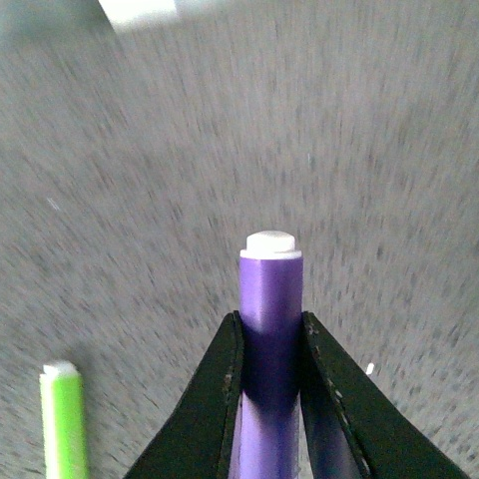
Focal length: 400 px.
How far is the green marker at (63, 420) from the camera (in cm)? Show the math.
Actual span ≈ 1.6 cm
Opposite edges: (43, 422), (83, 419)
Apparent span = √((83 − 43)² + (422 − 419)²) = 40 px
Distance = focal length × actual span ÷ apparent span = 400 × 1.6 ÷ 40 = 16.0 cm
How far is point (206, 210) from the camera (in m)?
0.186
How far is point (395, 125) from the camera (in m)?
0.182
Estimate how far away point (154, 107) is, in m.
0.200
